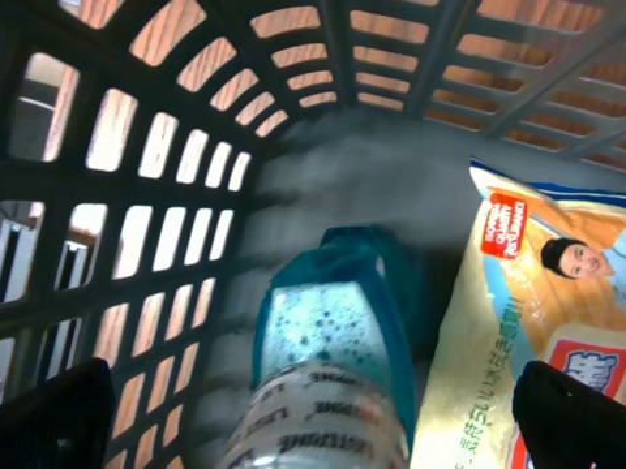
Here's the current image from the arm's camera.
(1) Compute the norm of the vector from the point at (454,214) to the point at (577,51). Use cm. A rough figure will do.
Solution: approximately 11 centimeters
(2) Can you tell me which is farther away, the point at (569,366) or the point at (454,214)?
Solution: the point at (454,214)
(3) Estimate the camera's range to the point at (577,51). Use cm. A rough figure will do.
Solution: approximately 11 centimeters
(4) Of the point at (268,68) and the point at (123,166), which lies nearer to the camera?
Solution: the point at (123,166)
